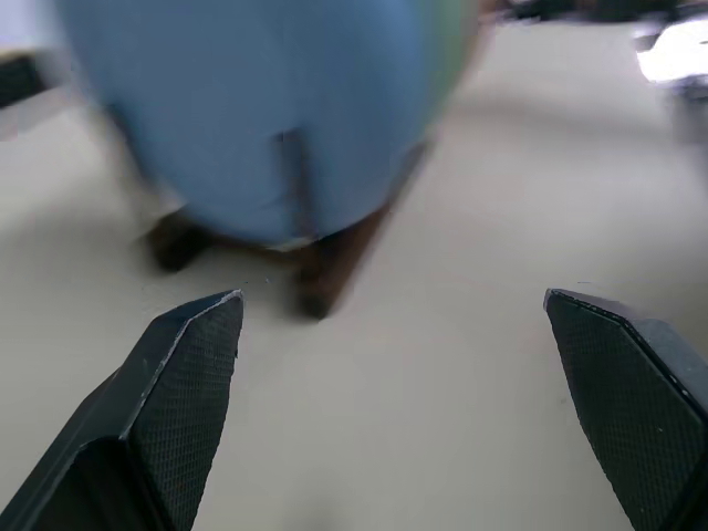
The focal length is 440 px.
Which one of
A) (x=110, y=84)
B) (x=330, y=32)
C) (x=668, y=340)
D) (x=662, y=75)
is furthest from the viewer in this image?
(x=662, y=75)

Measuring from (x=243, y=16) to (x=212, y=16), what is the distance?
0.014 metres

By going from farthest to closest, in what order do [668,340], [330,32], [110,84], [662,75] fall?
[662,75] > [110,84] > [330,32] > [668,340]

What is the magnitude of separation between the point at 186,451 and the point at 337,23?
0.469 ft

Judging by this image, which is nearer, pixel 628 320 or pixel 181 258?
pixel 628 320

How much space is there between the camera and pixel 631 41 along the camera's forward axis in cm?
52.9

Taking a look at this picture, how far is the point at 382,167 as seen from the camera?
0.662 feet

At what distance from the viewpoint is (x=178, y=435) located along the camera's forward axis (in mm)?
67

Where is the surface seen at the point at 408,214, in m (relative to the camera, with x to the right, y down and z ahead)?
(0.036, -0.035, 0.284)

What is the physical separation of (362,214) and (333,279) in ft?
0.131

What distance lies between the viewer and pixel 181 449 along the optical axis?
2.65 inches

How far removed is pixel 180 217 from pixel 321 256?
0.098 meters

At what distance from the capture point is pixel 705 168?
0.306 m

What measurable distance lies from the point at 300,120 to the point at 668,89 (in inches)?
16.32

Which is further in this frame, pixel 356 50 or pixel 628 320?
pixel 356 50

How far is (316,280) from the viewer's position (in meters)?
0.216

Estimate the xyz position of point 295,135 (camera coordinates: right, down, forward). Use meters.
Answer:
(-0.024, -0.056, 0.184)

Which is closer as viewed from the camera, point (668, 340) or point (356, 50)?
point (668, 340)

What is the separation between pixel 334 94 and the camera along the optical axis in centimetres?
16.9

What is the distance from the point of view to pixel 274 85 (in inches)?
6.78

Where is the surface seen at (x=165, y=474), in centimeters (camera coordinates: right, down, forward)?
(-2.7, 3.0, 6.2)

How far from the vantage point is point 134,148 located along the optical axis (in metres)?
0.236
